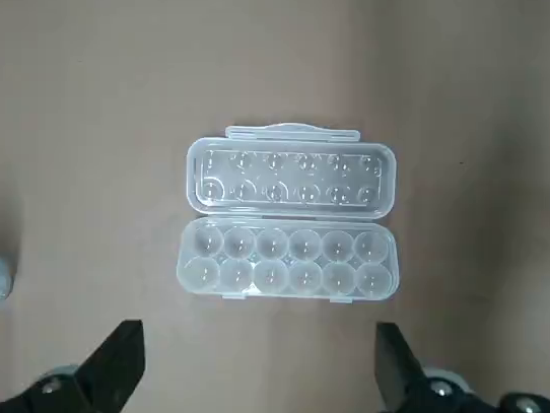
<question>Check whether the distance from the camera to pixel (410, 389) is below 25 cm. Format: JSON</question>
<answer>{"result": true}</answer>
